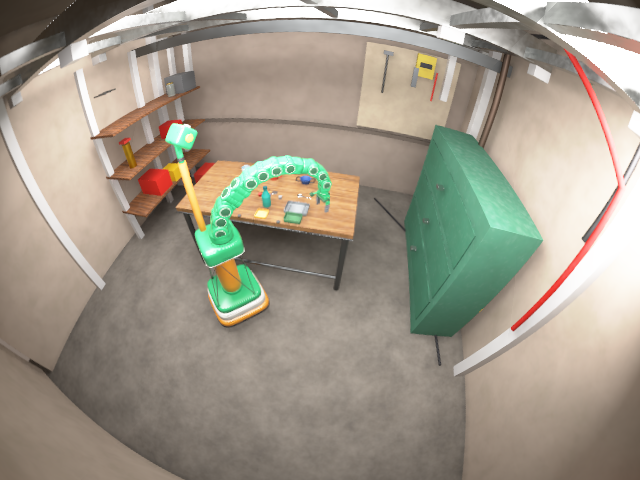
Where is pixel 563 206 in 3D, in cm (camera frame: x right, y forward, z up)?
(148.4, 100.0, 20.4)

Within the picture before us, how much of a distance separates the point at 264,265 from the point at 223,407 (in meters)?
1.334

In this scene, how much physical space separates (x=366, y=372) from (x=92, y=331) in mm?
2794

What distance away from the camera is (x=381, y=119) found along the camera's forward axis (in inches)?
111.55

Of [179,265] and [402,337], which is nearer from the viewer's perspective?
[402,337]

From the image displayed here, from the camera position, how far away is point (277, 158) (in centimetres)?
138.4

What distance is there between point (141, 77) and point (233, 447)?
397.9 cm

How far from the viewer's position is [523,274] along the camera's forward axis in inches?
53.10

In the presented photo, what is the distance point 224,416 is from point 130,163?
2554 mm

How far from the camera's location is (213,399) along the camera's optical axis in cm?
157.8

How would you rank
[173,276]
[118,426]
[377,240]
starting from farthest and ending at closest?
[377,240], [173,276], [118,426]

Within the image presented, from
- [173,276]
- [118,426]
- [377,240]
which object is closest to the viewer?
[118,426]

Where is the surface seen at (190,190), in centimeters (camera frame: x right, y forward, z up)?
(-79.9, 138.3, 30.5)

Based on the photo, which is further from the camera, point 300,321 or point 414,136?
point 414,136

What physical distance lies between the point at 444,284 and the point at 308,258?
4.764ft

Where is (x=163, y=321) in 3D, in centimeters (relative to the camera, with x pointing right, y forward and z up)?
(-150.0, 198.7, -78.1)

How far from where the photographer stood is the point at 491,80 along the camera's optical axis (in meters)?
1.729

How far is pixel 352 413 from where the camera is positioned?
1.593 m

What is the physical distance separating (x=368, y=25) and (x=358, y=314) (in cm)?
256.5

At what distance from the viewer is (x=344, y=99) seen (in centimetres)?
277.9

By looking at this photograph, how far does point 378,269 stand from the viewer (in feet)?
8.494

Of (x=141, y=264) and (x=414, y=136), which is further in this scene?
(x=414, y=136)

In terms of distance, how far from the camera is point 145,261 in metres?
2.447
